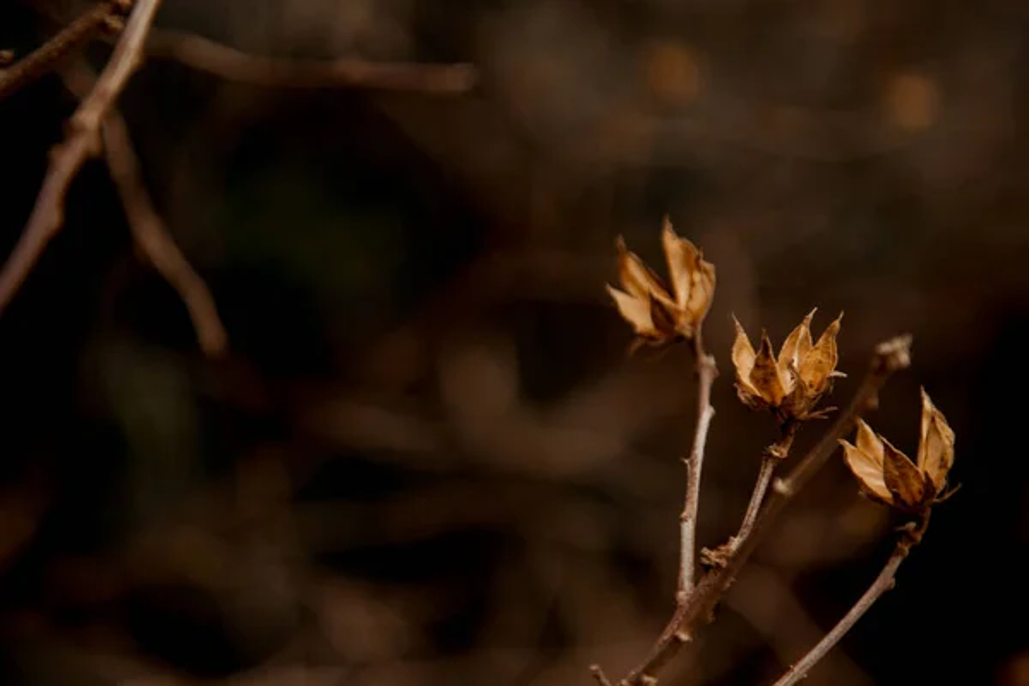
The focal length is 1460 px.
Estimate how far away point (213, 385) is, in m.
0.63
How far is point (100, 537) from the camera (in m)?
0.60
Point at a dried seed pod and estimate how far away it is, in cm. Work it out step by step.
Location: (664, 299)
Endpoints: (647, 342), (683, 239)
Span in the image = sqrt((683 - 647)**2 + (342 - 239)**2) = 109 px
Real span ~ 2.2 cm
Distance = focal length * real span / span in the image = 1460 * 2.2 / 109 = 29.5 cm
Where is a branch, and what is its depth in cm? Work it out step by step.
Location: (307, 71)
Endpoints: (146, 50), (472, 84)
Span in the image = sqrt((472 - 146)**2 + (84 - 50)**2) = 328 px
Real span ~ 10.5 cm
Distance = focal length * real span / span in the image = 1460 * 10.5 / 328 = 46.7 cm
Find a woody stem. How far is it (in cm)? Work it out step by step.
Location: (693, 465)
Endpoints: (683, 602), (700, 331)
Span in the image = sqrt((700 - 683)**2 + (602 - 331)**2) = 272 px
Real span ~ 5.0 cm
Distance = focal length * real span / span in the image = 1460 * 5.0 / 272 = 26.8 cm
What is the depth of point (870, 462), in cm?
26.9
